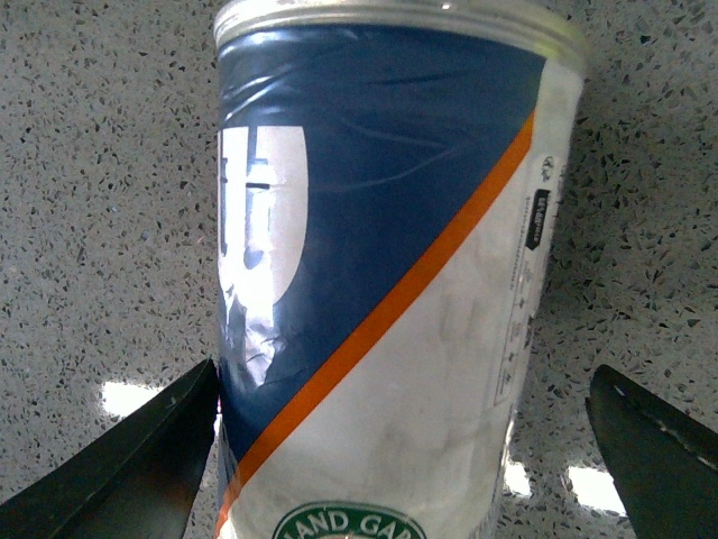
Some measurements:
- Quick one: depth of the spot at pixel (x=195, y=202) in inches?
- ~6.1 inches
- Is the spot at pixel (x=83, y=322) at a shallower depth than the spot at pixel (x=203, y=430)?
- Nope
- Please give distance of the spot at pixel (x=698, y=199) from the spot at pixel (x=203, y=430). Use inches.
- ~5.3 inches
